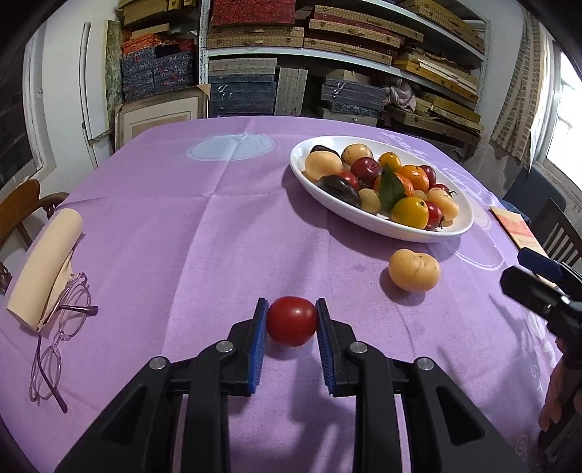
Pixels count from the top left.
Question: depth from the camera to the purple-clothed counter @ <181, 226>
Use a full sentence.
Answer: Looking through the camera, the purple-clothed counter @ <181, 226> is about 20.6 centimetres away.

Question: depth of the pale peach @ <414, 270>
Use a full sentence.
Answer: Looking through the camera, the pale peach @ <414, 270> is about 15.2 centimetres away.

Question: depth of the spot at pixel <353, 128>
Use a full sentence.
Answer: Looking through the camera, the spot at pixel <353, 128> is about 55.3 centimetres away.

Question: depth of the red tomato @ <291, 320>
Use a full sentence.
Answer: Looking through the camera, the red tomato @ <291, 320> is about 10.7 centimetres away.

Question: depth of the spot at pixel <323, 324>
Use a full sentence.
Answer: Looking through the camera, the spot at pixel <323, 324> is about 9.5 centimetres away.

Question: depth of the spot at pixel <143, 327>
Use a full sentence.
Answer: Looking through the camera, the spot at pixel <143, 327> is about 12.8 centimetres away.

